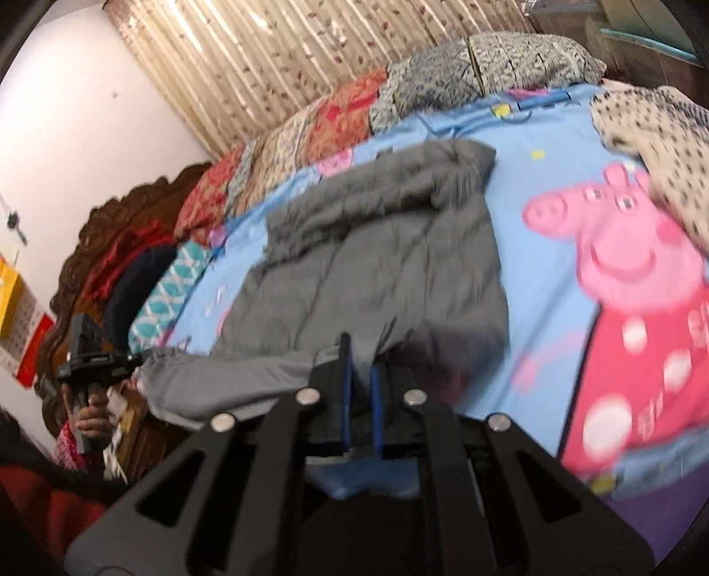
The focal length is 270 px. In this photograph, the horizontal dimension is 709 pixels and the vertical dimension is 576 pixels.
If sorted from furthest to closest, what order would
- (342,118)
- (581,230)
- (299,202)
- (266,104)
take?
(266,104), (342,118), (299,202), (581,230)

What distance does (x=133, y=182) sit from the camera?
3.391 feet

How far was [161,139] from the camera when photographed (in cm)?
117.3

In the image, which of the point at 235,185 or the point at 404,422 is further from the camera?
the point at 235,185

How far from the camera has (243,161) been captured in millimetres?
1015

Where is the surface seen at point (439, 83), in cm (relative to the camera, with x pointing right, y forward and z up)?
(19.0, 49.7, 46.3)

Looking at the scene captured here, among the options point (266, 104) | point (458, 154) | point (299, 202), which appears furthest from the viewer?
point (266, 104)

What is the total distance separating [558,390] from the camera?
0.463 ft

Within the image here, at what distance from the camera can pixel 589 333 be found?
5.86 inches

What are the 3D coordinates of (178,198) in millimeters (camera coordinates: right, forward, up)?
(-1031, 1258, 474)

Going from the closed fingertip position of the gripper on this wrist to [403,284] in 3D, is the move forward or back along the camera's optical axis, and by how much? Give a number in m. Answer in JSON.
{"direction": "forward", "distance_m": 0.152}

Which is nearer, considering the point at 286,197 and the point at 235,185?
the point at 286,197

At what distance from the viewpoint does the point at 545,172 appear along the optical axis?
288mm

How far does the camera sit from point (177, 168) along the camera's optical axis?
1286 mm

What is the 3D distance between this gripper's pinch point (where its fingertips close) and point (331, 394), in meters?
0.05

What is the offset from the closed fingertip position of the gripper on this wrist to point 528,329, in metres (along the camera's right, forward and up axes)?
(0.134, 0.055, -0.002)

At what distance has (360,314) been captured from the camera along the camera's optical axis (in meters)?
0.29

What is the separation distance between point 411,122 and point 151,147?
1.51 m

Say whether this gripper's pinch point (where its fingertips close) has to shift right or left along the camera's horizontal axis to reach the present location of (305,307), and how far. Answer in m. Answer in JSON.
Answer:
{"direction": "left", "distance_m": 0.073}

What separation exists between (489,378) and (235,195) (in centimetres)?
106.9

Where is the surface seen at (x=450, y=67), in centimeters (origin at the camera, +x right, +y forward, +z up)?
(22.4, 48.3, 51.9)

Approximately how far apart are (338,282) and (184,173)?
1.54 meters

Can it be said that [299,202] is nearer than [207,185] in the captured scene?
Yes

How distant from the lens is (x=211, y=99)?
3.932ft

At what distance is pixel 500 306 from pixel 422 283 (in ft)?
0.29

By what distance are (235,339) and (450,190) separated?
387mm

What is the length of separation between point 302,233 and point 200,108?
153.1cm
